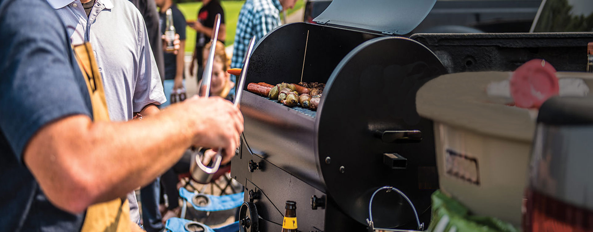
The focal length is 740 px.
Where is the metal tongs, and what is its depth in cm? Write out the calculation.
Location: (205, 91)
Edge pixels: (201, 182), (219, 14)
Size in the image = sqrt((219 - 201)**2 + (182 - 14)**2) = 169 px
Physical size ~ 36.0 cm
Depth = focal length * physical size / size in the image = 740 * 36.0 / 169 = 157.6 cm
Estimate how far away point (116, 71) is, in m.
2.122
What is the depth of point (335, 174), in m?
1.816
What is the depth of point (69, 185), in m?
1.237
